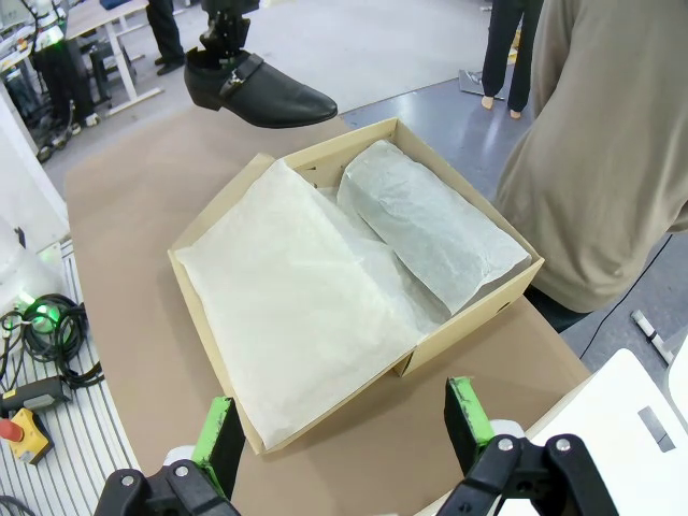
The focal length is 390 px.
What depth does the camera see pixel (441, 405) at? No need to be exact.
It's about 0.45 m away.
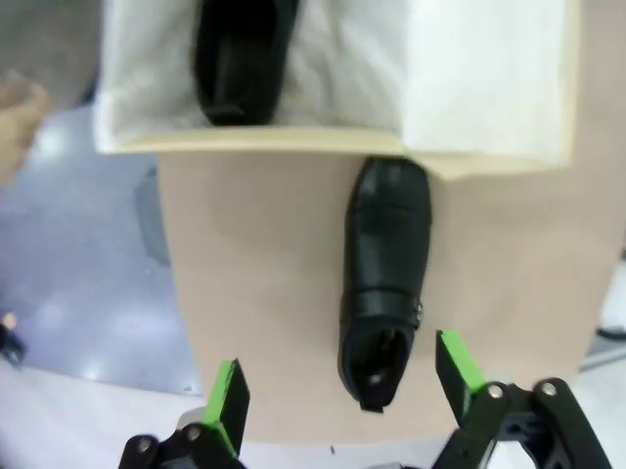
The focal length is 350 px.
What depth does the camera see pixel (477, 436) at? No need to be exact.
It's about 0.08 m away.
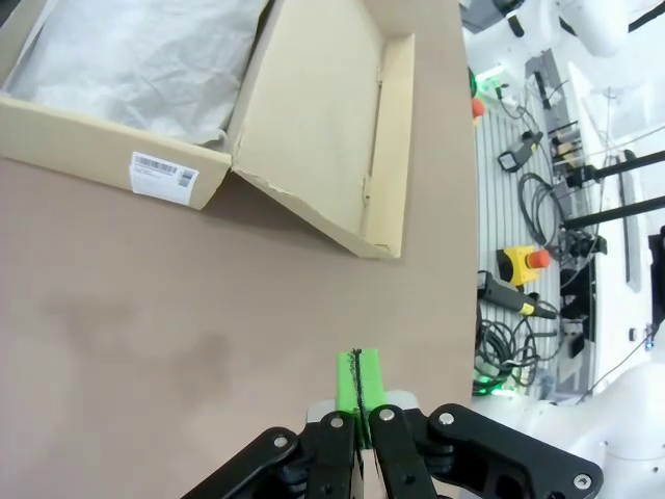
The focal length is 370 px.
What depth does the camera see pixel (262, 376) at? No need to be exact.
It's about 0.35 m away.
